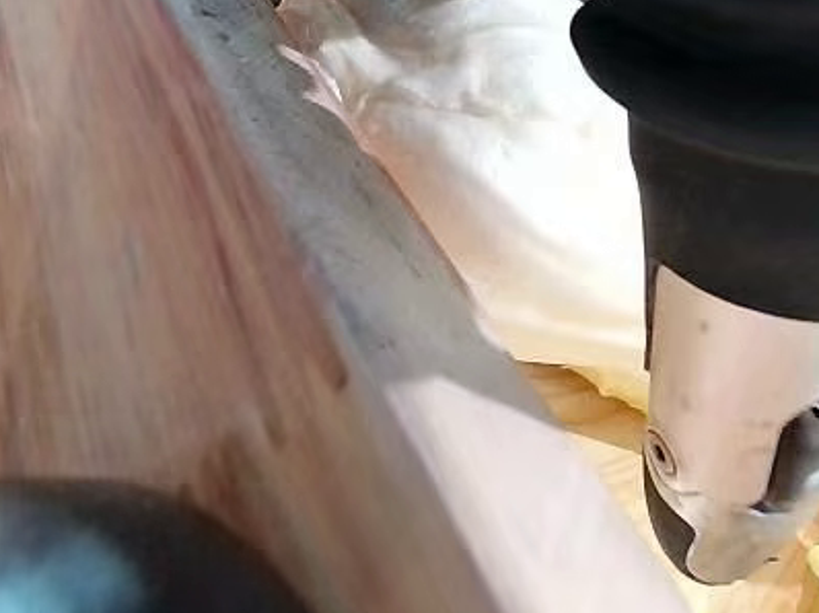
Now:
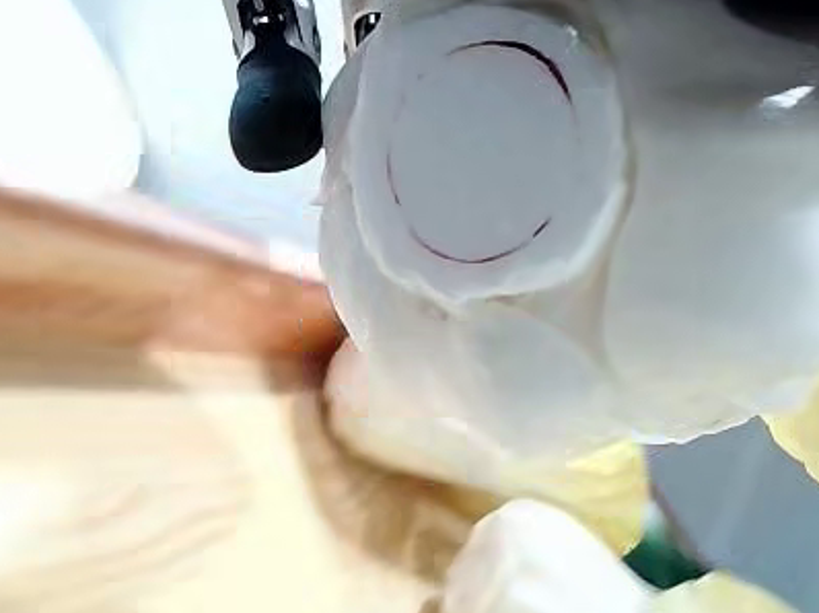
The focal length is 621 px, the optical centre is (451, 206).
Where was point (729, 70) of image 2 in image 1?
moved
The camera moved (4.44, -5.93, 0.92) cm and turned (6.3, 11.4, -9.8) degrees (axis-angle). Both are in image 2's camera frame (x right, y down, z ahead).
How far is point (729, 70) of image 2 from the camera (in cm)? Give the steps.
In image 1: it moved, so can't triangulate
Estimated depth ≈ 6.9 cm
